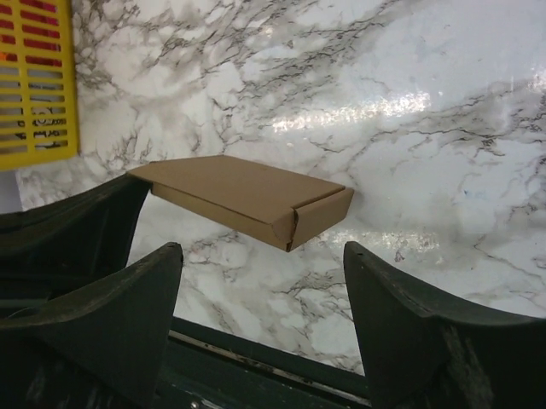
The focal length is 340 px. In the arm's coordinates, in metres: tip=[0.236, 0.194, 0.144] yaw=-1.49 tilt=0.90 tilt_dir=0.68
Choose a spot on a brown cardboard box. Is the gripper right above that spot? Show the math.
Brown cardboard box: pixel (279, 206)
Going straight down, the gripper lands at: (364, 208)
Offset right in the picture: about -0.022 m
Offset up in the picture: about 0.011 m
Picture right, in the arm's axes = (cos(yaw), sin(yaw)) = (cos(-1.49), sin(-1.49)) = (0.081, -0.997)
Picture up, in the arm's axes = (-sin(yaw), cos(yaw)) = (0.997, 0.081)
Move = offset right * picture right + offset up * picture up = -0.022 * (0.081, -0.997) + 0.011 * (0.997, 0.081) = (0.009, 0.023) m
Target = tip + move = (0.236, 0.194) + (0.009, 0.023) = (0.245, 0.217) m
Length of the move = sqrt(0.009^2 + 0.023^2) = 0.025 m
Lined up (within 0.02 m)? 0.025 >= 0.02, so no
